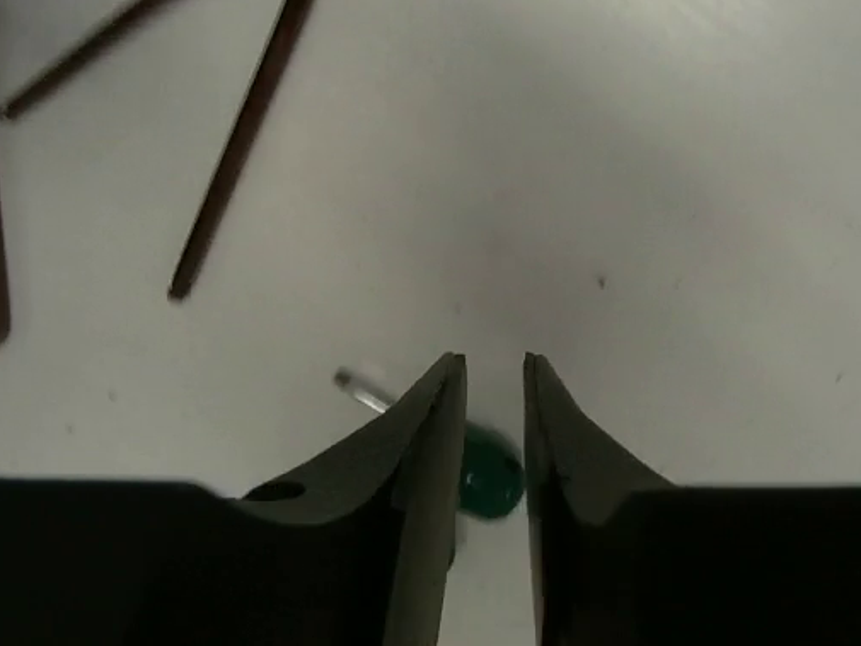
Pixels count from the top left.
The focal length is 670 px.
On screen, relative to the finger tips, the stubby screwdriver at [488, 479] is lower.
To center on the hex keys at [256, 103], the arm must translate left.
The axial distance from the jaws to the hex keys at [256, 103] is 13 cm.
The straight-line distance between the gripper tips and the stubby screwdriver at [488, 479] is 15 cm.
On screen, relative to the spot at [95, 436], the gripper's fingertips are higher.
